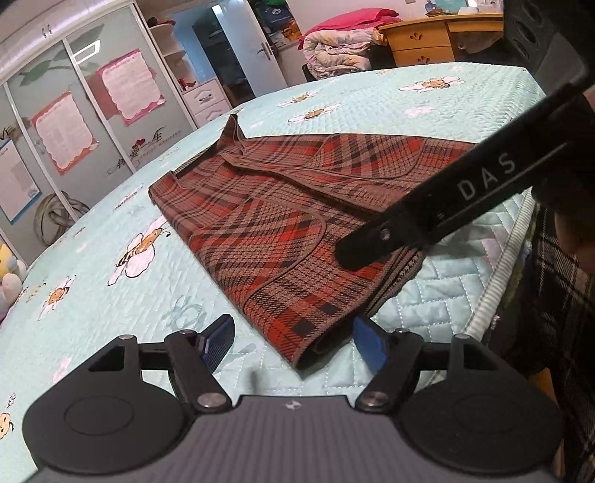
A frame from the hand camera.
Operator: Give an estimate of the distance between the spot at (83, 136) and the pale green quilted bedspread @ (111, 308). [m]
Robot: roughly 2.26 metres
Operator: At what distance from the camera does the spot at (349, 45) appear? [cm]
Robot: roughly 136 centimetres
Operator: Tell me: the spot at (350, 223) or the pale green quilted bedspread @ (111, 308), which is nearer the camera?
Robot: the spot at (350, 223)
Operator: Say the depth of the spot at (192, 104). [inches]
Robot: roughly 84 inches
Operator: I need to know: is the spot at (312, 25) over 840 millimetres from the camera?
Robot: yes
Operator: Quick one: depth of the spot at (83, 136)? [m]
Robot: roughly 1.65 metres
